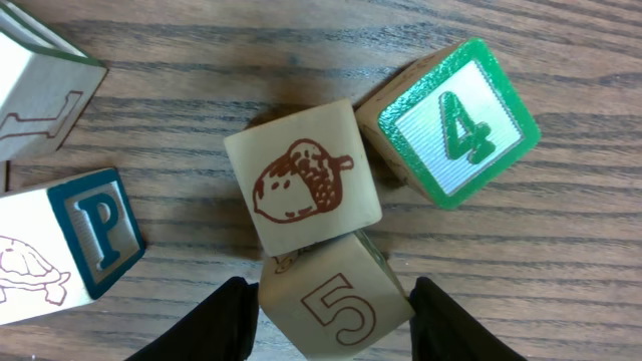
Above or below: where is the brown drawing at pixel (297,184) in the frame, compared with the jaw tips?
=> above
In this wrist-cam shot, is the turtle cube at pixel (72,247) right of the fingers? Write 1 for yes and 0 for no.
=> 0
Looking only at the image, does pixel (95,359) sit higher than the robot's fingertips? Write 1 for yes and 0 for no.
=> 0
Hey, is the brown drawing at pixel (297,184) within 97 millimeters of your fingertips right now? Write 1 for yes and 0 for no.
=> 1
